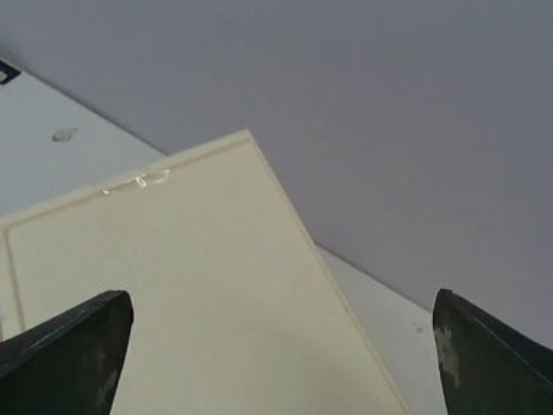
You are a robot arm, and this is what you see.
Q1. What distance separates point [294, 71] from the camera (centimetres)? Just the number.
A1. 45.0

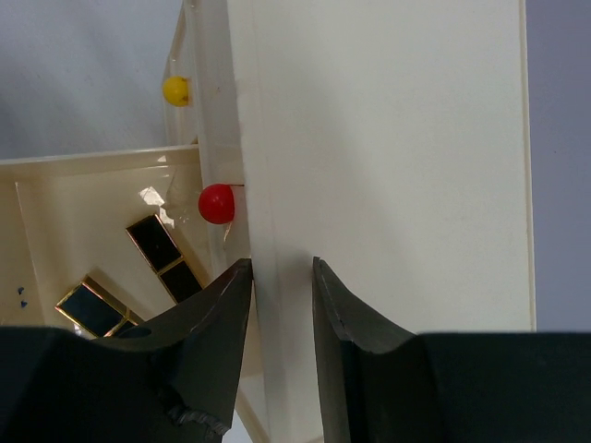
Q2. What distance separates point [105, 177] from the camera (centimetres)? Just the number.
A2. 26.4

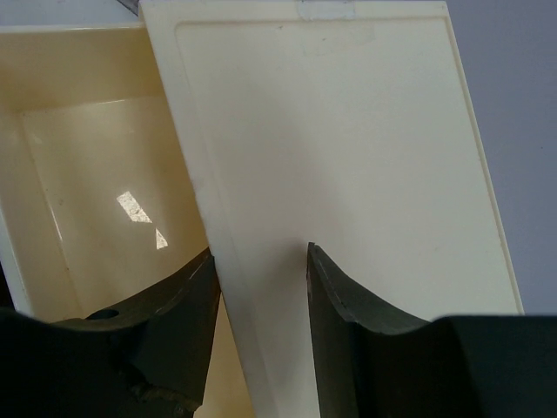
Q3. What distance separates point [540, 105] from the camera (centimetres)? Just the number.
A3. 30.8

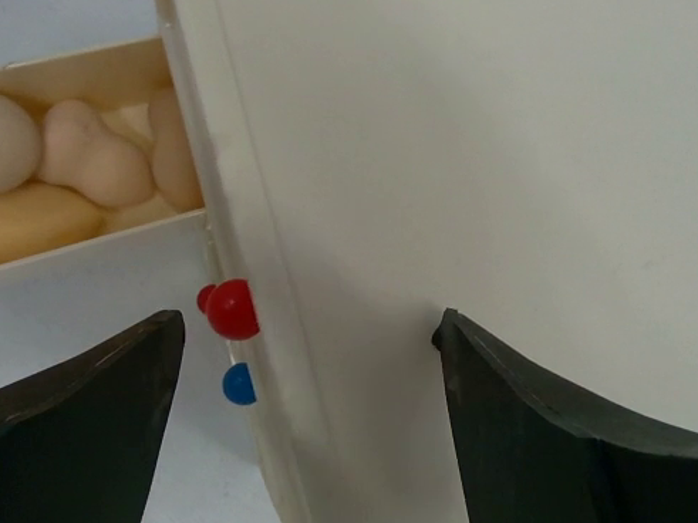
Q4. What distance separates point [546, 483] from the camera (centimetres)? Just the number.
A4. 7.8

